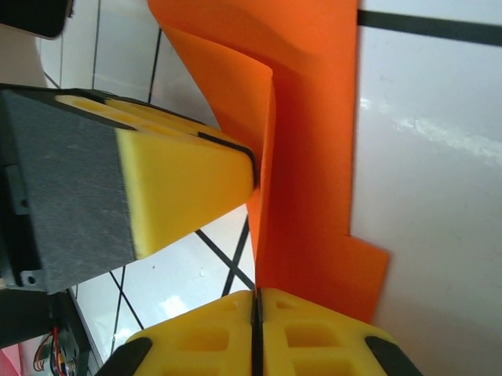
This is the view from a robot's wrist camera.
In the gripper frame, the vertical correction needed to align with the orange paper sheet at (x=271, y=63) is 6.4 cm up.
The z-distance from the camera to the orange paper sheet at (x=271, y=63) is 10.8 cm.
To line the gripper up with the orange paper sheet at (x=271, y=63), it needs to move 0.5 cm right.
